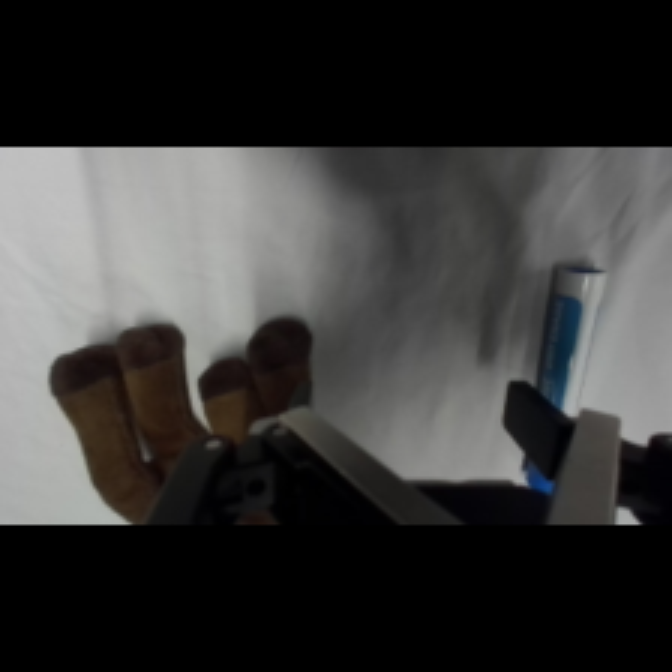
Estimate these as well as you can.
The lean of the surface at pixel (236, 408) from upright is 71 degrees.
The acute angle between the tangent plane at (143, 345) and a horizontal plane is 45 degrees.
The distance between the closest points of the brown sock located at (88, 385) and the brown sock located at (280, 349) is 0.061 meters.
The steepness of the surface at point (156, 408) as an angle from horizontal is 27 degrees.
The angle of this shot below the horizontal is 72 degrees.
